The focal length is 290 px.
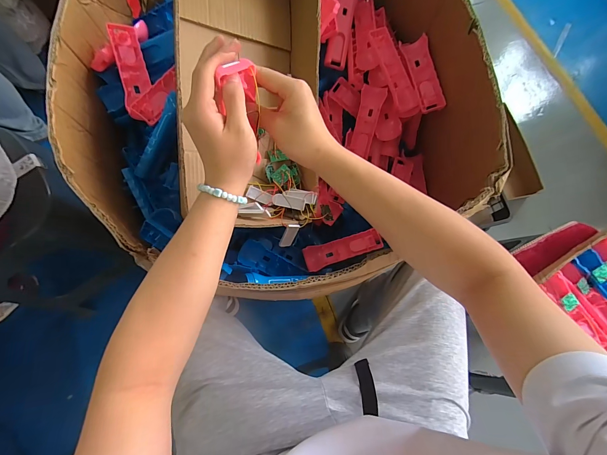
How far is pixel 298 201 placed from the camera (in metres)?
0.503

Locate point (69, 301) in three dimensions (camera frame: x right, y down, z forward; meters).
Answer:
(-0.816, 0.256, 1.023)

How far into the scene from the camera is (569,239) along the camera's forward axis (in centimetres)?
65.4

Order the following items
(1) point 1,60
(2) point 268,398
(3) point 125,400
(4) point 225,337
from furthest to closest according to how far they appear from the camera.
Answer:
(1) point 1,60 → (4) point 225,337 → (2) point 268,398 → (3) point 125,400

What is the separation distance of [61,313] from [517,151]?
1888 mm

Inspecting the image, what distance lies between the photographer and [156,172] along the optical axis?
0.531 meters

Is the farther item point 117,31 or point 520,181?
point 520,181

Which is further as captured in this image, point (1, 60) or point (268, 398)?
point (1, 60)

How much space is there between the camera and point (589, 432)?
0.184m

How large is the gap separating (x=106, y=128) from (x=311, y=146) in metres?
0.404

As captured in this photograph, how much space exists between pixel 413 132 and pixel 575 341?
1.703 feet

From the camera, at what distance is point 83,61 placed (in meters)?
0.483

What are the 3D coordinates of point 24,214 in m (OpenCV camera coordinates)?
(-0.617, -0.029, 0.651)

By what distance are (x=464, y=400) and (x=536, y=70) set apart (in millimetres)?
1908

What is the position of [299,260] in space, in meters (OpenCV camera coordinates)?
(-0.007, 0.069, 0.604)

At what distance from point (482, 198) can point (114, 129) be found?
0.603 metres

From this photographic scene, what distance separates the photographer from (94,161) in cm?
46.8

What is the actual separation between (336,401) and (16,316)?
1.179 m

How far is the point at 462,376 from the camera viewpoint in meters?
0.491

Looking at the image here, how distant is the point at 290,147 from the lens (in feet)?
1.095

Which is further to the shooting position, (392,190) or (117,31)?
(117,31)

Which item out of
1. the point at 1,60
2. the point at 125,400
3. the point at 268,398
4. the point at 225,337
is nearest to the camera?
the point at 125,400

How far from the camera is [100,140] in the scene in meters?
0.493
